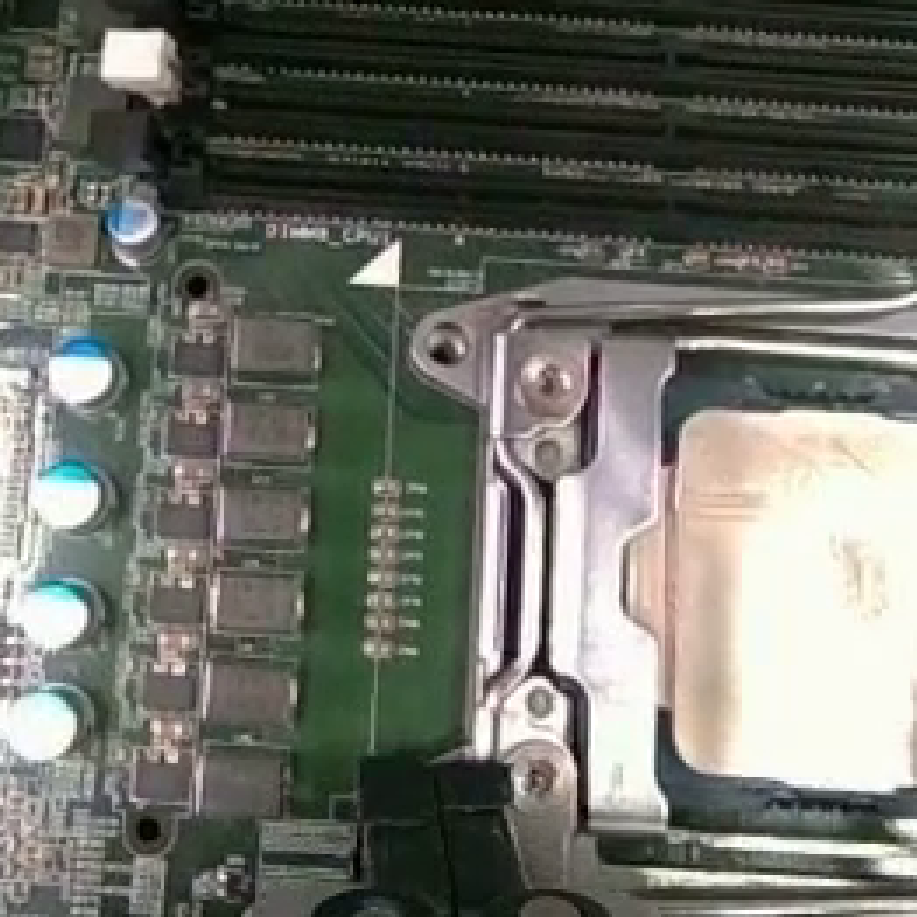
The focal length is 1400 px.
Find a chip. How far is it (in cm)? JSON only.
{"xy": [253, 603], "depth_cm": 16.2}
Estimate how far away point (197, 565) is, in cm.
16.9
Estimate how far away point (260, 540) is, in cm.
16.5
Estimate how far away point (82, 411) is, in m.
0.173
